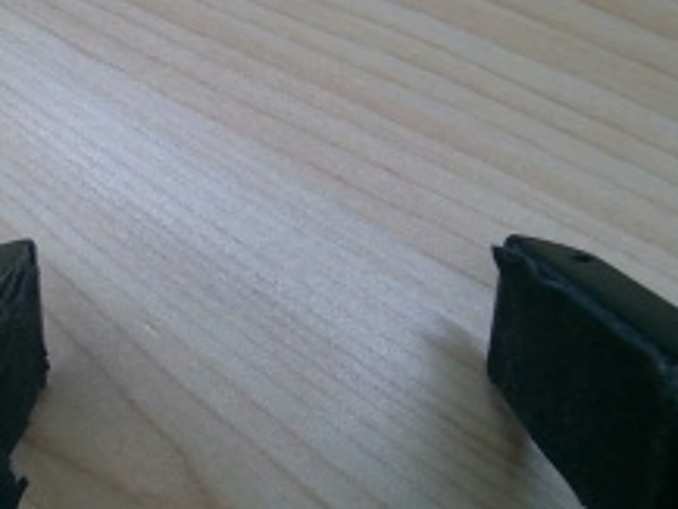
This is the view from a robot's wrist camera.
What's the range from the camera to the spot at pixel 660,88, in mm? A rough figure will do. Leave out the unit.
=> 150
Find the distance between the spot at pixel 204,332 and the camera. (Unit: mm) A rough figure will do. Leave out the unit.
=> 111
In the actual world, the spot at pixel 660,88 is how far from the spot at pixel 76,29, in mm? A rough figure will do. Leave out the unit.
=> 121
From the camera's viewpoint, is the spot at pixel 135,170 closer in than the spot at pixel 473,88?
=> yes
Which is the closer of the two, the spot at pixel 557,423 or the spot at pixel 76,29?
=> spot at pixel 557,423
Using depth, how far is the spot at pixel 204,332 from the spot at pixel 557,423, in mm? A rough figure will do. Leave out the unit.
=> 54
